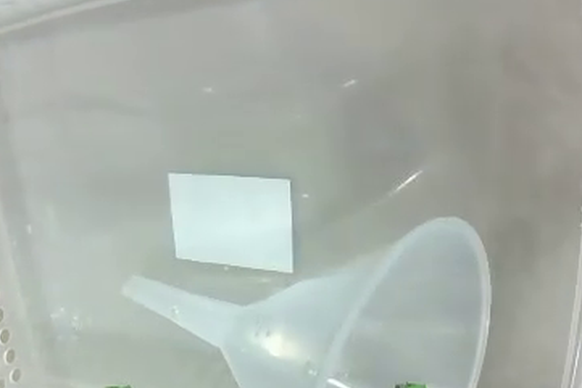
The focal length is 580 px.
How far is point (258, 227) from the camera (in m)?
0.217
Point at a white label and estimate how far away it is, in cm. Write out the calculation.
Pixel: (231, 222)
Edges: (227, 266), (233, 176)
Size in the image = √((233 - 227)² + (266 - 176)²) = 90 px
Real size ≈ 3.6 cm
Depth = focal length × real size / size in the image = 580 × 3.6 / 90 = 23.2 cm
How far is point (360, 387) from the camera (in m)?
0.196
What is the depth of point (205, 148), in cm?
21.5
